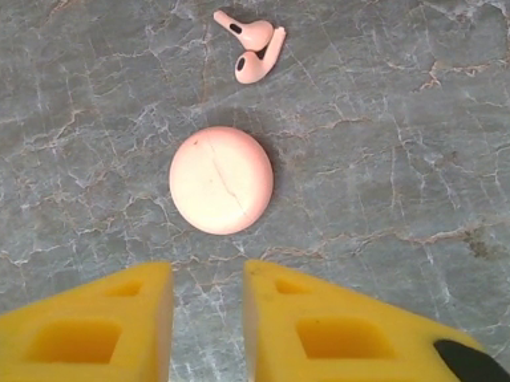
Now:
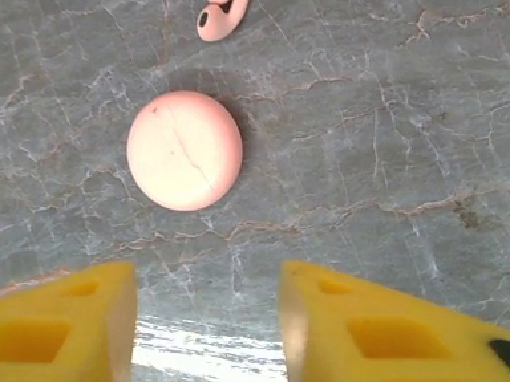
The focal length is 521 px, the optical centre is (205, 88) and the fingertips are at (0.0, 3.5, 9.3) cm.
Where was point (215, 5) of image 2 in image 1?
[251, 52]
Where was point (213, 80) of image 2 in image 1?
[247, 118]
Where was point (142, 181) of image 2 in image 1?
[182, 206]
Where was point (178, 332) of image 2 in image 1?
[209, 349]
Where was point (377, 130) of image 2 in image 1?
[395, 166]
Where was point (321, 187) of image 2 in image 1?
[344, 217]
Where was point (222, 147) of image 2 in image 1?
[255, 177]
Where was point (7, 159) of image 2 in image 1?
[57, 185]
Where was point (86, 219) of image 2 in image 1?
[128, 241]
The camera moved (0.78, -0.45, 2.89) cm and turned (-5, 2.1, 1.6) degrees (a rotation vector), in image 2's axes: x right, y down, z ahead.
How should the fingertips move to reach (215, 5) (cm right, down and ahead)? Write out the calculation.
Match in image 1: (251, 52)
Lens distortion: small
Corrected for the turn = (251, 52) rotated by (5, -2.1, -1.6) degrees = (230, 5)
Shift in x = 230 - 215 = 15 px
Pixels from centre = 230 - 205 = 25 px
Depth = (focal length * move right - pixels from centre * move ahead) / shift = (521 * 0.78 - 25 * 2.89) / 15 = (406.38 - 72.25) / 15 = 334.13 / 15 = 22.3 cm
Right of the camera = (x - centre x) * depth / focal length = (215 - 205) * 22.3 / 521 = 0.4 cm
Down from the camera = (y - centre y) * depth / focal length = (5 - 88) * 22.3 / 521 = -3.6 cm
From the fingertips = (right, down, depth) - fingertips = (0.4, -3.6, 22.3) - (0.0, 3.5, 9.3) = (0.4, -7.1, 13.0) cm
Between the fingers? no
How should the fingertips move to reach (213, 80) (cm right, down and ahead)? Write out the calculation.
Match in image 1: (247, 118)
Lens distortion: small
Corrected for the turn = (247, 118) rotated by (5, -2.1, -1.6) degrees = (228, 72)
Shift in x = 228 - 213 = 15 px
Pixels from centre = 228 - 205 = 23 px
Depth = (focal length * move right - pixels from centre * move ahead) / shift = (521 * 0.78 - 23 * 2.89) / 15 = (406.38 - 66.47) / 15 = 339.91 / 15 = 22.7 cm
Right of the camera = (x - centre x) * depth / focal length = (213 - 205) * 22.7 / 521 = 0.3 cm
Down from the camera = (y - centre y) * depth / focal length = (80 - 88) * 22.7 / 521 = -0.3 cm
From the fingertips = (right, down, depth) - fingertips = (0.3, -0.3, 22.7) - (0.0, 3.5, 9.3) = (0.3, -3.8, 13.4) cm
Between the fingers? no
